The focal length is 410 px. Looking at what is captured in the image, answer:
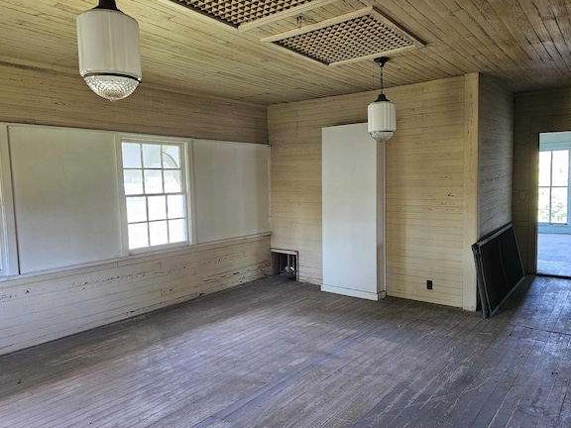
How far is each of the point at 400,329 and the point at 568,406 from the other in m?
1.71

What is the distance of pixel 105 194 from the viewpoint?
460 centimetres

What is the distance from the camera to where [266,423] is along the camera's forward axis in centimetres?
272

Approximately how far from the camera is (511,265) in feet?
18.8

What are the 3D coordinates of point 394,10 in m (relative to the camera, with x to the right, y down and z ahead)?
(0.75, -1.41, 2.80)

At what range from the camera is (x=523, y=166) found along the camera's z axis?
632cm

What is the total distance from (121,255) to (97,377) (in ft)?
5.36

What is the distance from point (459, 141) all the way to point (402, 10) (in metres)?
2.46

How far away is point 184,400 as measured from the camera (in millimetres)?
3050

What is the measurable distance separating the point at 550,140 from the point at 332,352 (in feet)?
32.8

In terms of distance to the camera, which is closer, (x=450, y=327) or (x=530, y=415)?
(x=530, y=415)

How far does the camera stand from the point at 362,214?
5461 millimetres

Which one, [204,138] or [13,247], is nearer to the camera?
[13,247]

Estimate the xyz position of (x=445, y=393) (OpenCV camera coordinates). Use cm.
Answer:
(119, 133, 301)

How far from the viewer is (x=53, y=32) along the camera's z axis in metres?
3.18

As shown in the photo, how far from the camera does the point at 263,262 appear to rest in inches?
262

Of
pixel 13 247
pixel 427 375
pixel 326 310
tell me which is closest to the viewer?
pixel 427 375

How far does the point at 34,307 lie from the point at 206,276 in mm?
2173

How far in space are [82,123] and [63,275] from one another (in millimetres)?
1630

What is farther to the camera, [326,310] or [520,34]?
[326,310]

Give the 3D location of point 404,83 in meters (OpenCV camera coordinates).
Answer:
(1.51, -1.65, 5.12)

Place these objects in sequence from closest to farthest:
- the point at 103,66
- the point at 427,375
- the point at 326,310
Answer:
the point at 103,66
the point at 427,375
the point at 326,310

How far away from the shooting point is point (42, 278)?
13.6 ft
